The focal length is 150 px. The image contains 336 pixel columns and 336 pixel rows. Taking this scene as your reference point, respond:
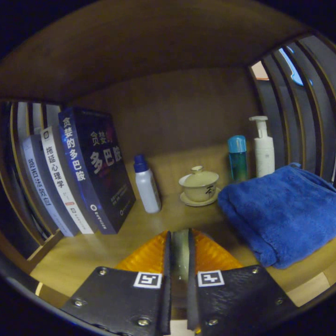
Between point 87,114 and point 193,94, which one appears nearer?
point 87,114

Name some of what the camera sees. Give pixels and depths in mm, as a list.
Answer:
- wooden countertop (84, 256): 178 mm
- folded blue towel (287, 212): 121 mm
- blue cap (141, 165): 276 mm
- teal bottle (237, 158): 280 mm
- wooden back panel (177, 112): 332 mm
- saucer (197, 204): 277 mm

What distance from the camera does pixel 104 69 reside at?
24.3cm

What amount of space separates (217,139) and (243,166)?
4.12 inches

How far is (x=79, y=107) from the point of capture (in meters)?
0.20

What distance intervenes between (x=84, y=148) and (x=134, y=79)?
24.0 cm

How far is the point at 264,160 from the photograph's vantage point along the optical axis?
280 millimetres

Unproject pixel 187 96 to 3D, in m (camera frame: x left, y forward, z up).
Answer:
(-0.043, 0.321, 0.194)

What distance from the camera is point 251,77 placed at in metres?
0.29

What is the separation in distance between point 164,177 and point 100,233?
20.8cm

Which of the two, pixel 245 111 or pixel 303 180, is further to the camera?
pixel 245 111

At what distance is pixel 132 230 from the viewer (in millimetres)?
245

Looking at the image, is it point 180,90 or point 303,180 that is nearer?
point 303,180

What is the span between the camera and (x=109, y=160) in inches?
11.39

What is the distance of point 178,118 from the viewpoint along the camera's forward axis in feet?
1.10

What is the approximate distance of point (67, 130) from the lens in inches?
7.66

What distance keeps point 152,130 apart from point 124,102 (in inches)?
4.28

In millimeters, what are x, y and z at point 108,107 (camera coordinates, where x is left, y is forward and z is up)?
(150, 330, 171)
